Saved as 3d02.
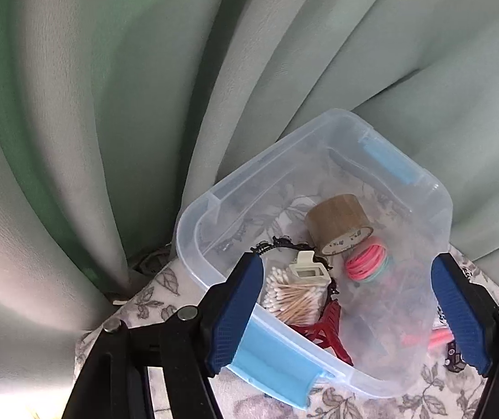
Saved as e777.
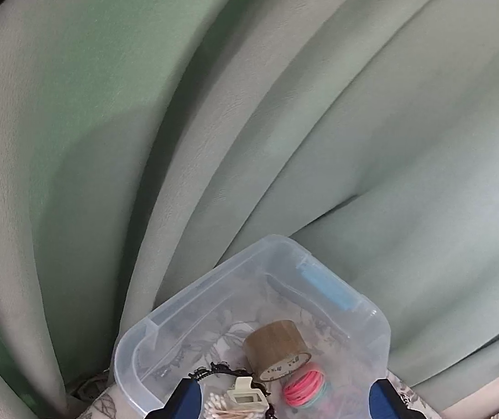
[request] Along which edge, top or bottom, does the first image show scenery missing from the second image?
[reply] bottom
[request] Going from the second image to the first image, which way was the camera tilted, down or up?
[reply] down
